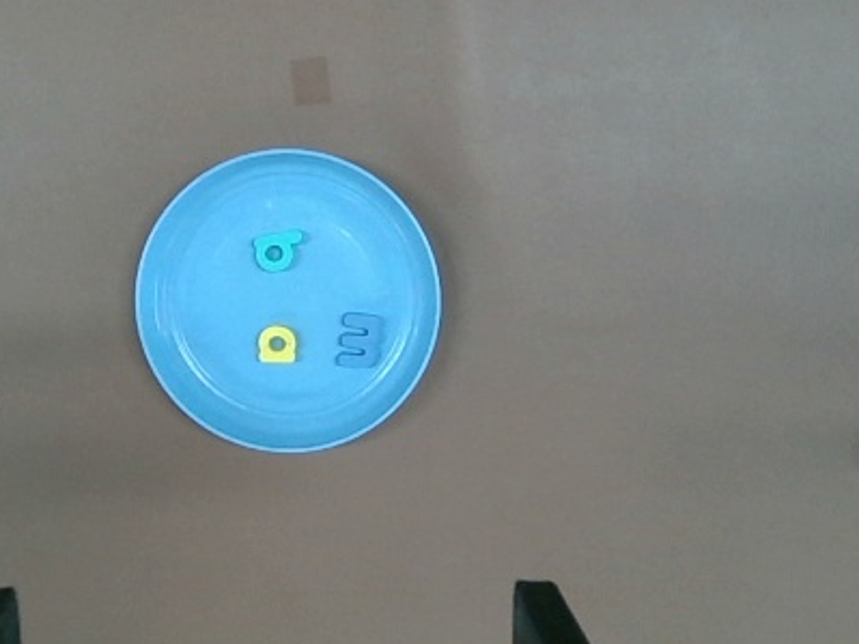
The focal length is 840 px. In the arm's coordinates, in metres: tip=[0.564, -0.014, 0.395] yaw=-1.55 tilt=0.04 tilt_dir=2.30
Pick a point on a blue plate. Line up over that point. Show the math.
Blue plate: at (289, 285)
Going straight down, the gripper lands at: (327, 309)
Offset right in the picture ≈ -0.025 m
Offset up in the picture ≈ 0.017 m
Picture right, in the arm's axes = (cos(yaw), sin(yaw)) = (cos(-1.55), sin(-1.55)) = (0.021, -1.000)
Picture up, in the arm's axes = (-sin(yaw), cos(yaw)) = (1.000, 0.021)
Move = offset right × picture right + offset up × picture up = -0.025 × (0.021, -1.000) + 0.017 × (1.000, 0.021) = (0.016, 0.025) m
Target = tip + move = (0.564, -0.014) + (0.016, 0.025) = (0.580, 0.011) m
Length of the move = √(0.016² + 0.025²) = 0.030 m
Already lined up (within 0.02 m)? 0.030 ≥ 0.02, so no
